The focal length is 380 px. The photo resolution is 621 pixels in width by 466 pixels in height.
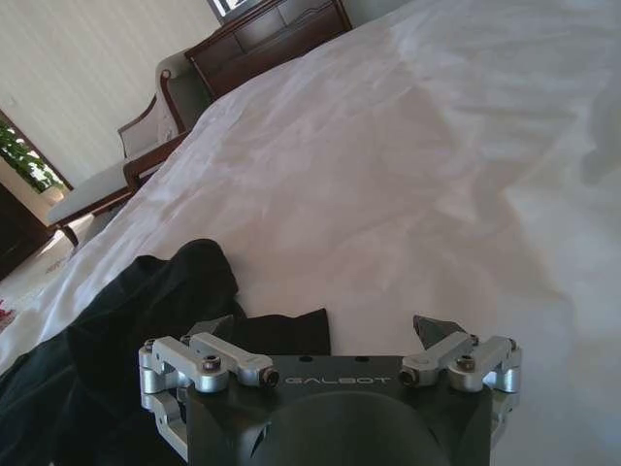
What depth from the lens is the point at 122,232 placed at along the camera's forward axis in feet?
2.16

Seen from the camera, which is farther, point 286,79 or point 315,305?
point 286,79

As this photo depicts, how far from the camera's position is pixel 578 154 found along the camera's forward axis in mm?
265

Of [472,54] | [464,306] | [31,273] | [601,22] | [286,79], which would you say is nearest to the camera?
[464,306]

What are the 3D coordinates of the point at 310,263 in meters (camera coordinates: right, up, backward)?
(0.003, -0.023, -0.316)

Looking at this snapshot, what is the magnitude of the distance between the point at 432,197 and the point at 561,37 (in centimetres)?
27.1

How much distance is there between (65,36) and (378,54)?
3576mm

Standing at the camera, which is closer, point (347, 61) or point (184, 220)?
point (184, 220)

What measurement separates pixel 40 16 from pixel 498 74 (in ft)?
13.18

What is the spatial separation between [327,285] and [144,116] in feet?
12.10

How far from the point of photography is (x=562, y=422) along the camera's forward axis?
5.99 inches

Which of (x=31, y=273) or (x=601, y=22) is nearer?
(x=601, y=22)

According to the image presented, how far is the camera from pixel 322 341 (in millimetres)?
235

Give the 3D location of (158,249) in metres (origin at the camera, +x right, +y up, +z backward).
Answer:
(-0.178, -0.017, -0.458)

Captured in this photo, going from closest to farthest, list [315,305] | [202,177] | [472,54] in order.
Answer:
1. [315,305]
2. [472,54]
3. [202,177]

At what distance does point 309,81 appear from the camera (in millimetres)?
837

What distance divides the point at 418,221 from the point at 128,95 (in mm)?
3825

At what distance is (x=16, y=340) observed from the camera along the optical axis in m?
0.49

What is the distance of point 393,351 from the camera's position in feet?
0.69

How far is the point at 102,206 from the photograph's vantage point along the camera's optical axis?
3.30 m

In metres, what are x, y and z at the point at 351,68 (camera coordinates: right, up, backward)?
(0.093, 0.345, -0.777)

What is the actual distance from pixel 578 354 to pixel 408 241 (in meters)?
0.13

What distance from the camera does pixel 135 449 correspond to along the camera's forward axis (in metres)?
0.22
